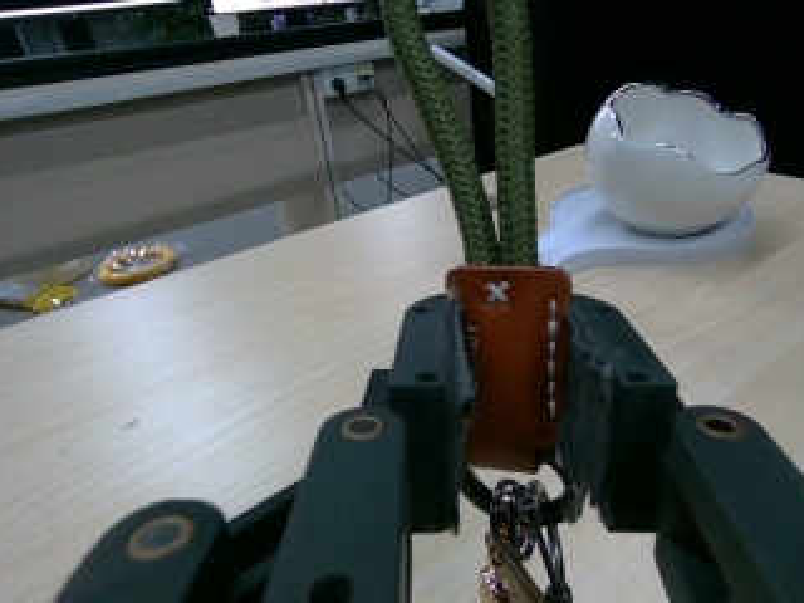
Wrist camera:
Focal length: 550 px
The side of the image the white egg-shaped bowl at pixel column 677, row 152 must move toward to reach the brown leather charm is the left.
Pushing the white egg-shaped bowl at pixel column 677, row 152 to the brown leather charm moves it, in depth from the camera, closer
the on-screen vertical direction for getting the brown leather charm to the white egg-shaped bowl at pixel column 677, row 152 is up
